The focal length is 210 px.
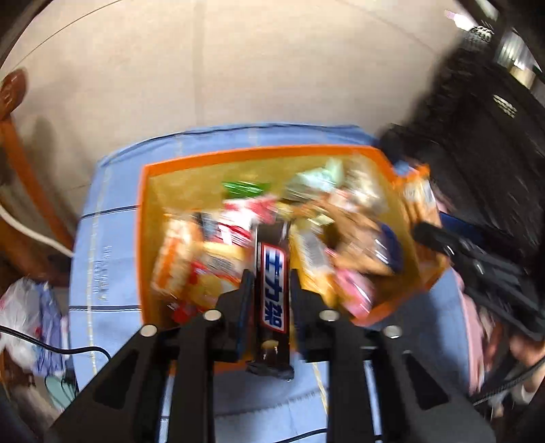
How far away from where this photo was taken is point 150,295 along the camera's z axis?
0.157m

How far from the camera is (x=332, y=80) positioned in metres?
0.330

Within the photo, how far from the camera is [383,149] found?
1.330ft

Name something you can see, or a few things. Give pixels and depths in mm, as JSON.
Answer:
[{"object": "dark chocolate bar", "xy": [273, 290], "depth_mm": 106}, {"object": "orange box", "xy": [238, 153], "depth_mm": 239}, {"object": "blue checked cloth", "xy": [102, 239], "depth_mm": 260}]

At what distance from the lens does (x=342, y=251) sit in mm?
202

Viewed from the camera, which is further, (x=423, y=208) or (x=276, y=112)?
(x=276, y=112)

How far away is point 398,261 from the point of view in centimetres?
19.8

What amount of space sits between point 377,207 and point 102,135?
50.6 centimetres

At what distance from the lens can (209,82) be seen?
291mm

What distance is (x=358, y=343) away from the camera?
5.9cm

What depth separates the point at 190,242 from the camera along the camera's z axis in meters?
0.194

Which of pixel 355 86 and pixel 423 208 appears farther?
pixel 355 86

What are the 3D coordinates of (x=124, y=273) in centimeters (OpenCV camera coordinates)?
(-21.1, 7.1, 24.4)

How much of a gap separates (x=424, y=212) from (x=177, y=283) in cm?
24.6

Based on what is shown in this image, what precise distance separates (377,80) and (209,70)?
34.4 cm

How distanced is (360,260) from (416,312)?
0.218 meters

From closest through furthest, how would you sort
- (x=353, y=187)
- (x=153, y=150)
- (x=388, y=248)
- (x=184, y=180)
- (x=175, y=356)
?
1. (x=175, y=356)
2. (x=388, y=248)
3. (x=184, y=180)
4. (x=353, y=187)
5. (x=153, y=150)

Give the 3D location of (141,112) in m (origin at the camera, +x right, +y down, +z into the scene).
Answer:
(-0.237, -0.207, 0.293)
